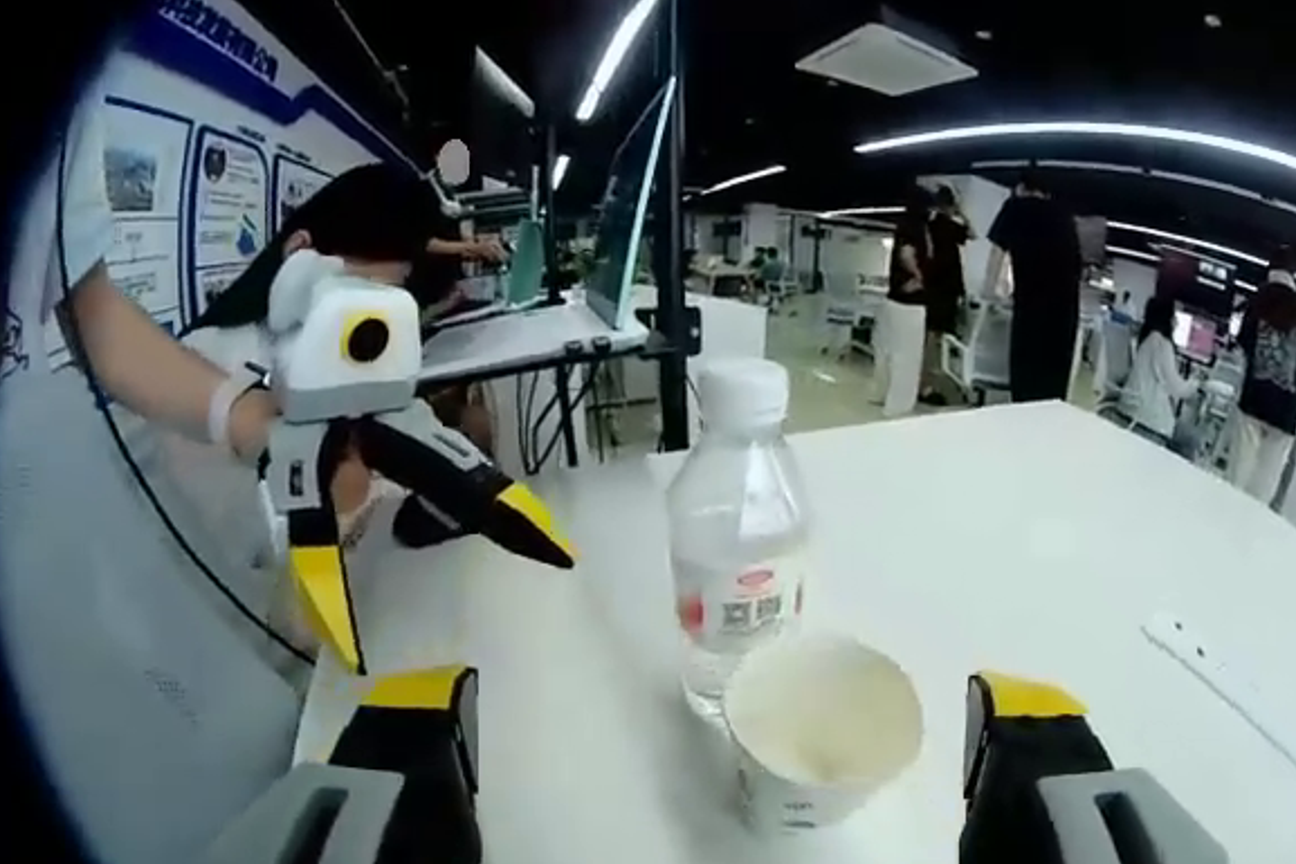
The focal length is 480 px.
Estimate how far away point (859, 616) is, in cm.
29.7
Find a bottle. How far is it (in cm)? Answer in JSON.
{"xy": [735, 494], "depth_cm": 17.2}
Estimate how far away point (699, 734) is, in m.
0.216
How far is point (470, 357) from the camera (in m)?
0.380
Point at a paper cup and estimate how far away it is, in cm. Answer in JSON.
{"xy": [820, 710], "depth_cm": 15.4}
